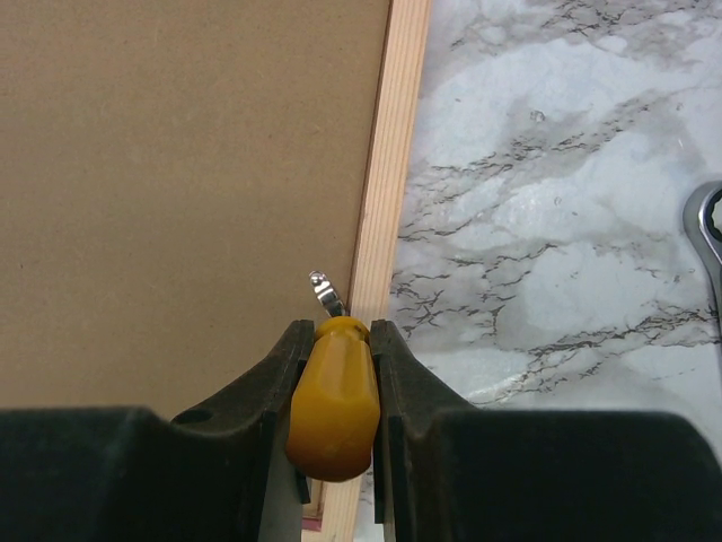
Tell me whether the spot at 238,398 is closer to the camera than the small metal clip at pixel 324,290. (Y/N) Y
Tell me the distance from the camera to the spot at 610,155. Roughly 20.3 centimeters from the viewpoint.
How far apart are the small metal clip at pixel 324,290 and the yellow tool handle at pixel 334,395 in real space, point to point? It comes to 11.6 centimeters.
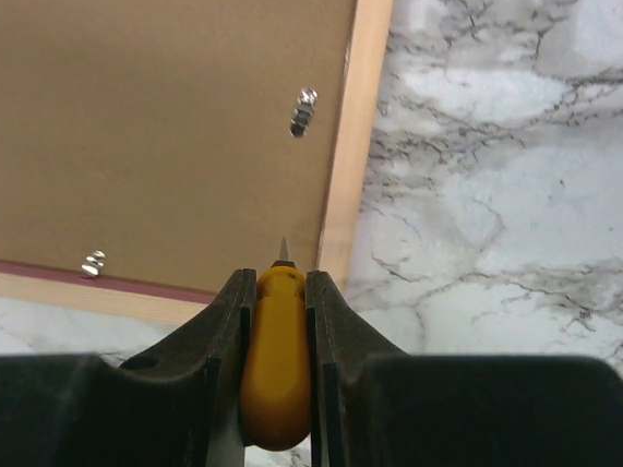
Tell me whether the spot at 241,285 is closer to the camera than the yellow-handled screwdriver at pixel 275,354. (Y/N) N
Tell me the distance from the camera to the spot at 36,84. Roughly 20.5 centimeters from the viewpoint.
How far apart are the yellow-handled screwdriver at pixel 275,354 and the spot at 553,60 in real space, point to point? It comes to 19.2 centimeters.
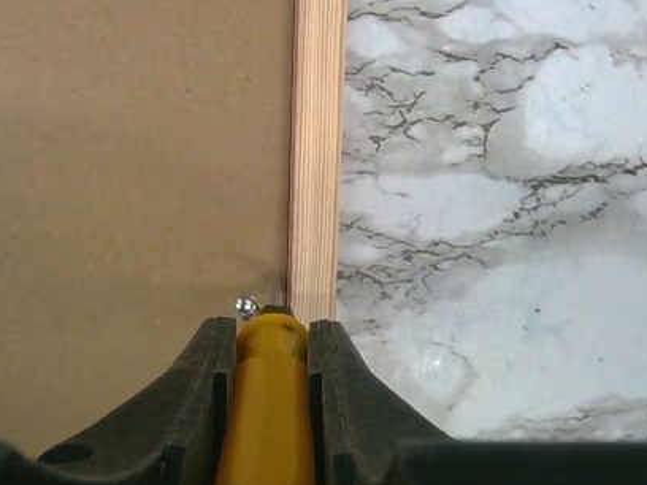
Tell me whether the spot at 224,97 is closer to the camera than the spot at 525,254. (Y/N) Y
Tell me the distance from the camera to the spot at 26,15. Roughly 18.8 centimeters from the viewpoint.
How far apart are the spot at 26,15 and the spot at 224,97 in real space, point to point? It comes to 6.5 centimeters.
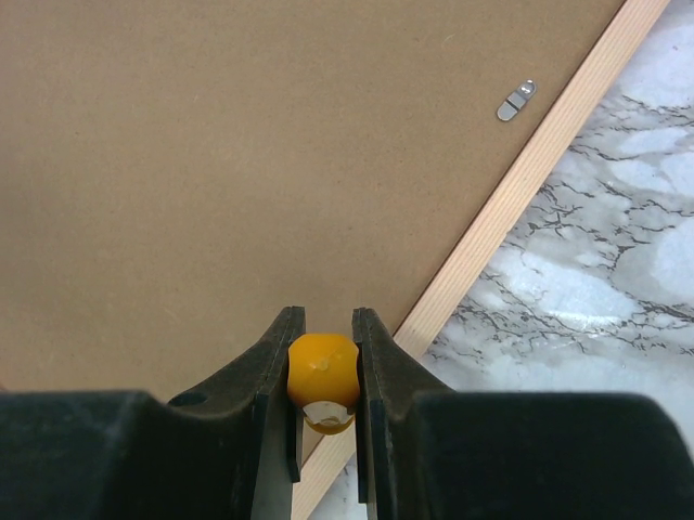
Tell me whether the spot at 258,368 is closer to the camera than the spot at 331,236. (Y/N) Y
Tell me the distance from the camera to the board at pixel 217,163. Roughly 22.1 centimeters from the viewpoint.
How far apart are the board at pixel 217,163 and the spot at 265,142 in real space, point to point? It comes to 2.7 centimeters.
